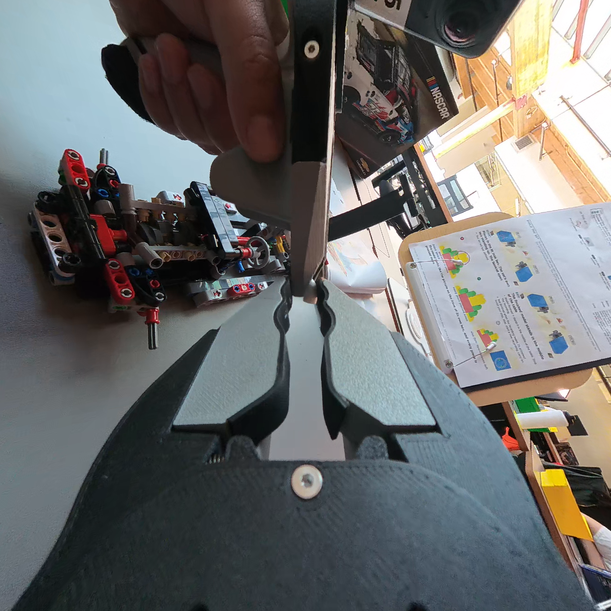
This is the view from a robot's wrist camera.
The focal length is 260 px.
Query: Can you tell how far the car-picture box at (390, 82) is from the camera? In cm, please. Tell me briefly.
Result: Estimated at 61.0 cm.
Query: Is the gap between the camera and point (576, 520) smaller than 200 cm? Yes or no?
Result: yes
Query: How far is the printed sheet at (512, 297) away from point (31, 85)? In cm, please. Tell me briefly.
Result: approx 63.7 cm
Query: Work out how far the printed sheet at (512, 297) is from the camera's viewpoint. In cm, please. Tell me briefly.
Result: The printed sheet at (512, 297) sits about 46.4 cm away.
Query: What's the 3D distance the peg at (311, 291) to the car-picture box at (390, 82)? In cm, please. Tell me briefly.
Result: approx 73.1 cm
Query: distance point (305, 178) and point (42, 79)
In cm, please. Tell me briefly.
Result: Around 20.0 cm.
